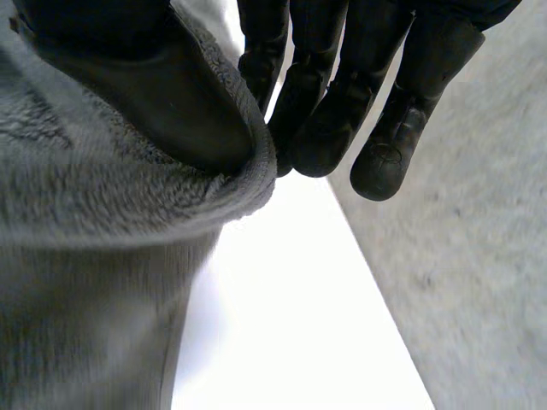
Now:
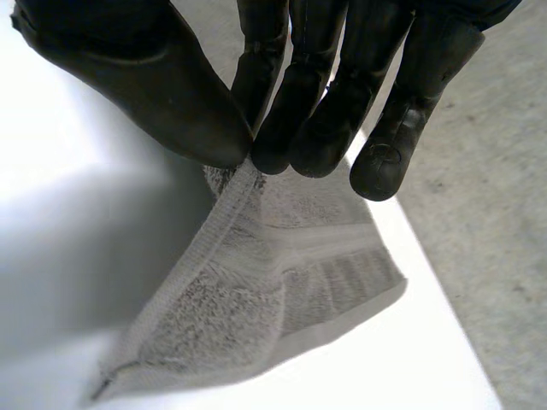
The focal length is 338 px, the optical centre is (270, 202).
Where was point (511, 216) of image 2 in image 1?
[511, 325]
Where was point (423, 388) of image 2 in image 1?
out of view
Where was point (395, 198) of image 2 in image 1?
[379, 294]
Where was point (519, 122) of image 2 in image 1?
[509, 219]
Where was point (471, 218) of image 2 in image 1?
[465, 324]
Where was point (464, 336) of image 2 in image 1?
out of view
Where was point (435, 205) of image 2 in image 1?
[424, 305]
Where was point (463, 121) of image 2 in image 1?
[450, 214]
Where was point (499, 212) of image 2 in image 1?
[497, 319]
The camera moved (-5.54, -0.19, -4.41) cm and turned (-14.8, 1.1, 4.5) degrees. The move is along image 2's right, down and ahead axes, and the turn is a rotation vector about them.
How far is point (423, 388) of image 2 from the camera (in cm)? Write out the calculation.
Match in image 1: out of view, so can't triangulate
Estimated depth: about 41.4 cm
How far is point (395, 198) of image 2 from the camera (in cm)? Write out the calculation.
Match in image 1: (379, 294)
Lens distortion: small
With the camera's turn undone = (379, 294) rotated by (14.8, -1.1, -4.5) degrees = (372, 196)
Disparity in x = 372 - 395 = -23 px
Pixels from centre = 372 - 270 = 102 px
Depth = (focal length * move right - pixels from centre * move ahead) / disparity = (338 * (-5.54) - 102 * (-4.41)) / (-23) = (-1872.52 - (-449.82)) / (-23) = -1422.7 / (-23) = 61.9 cm
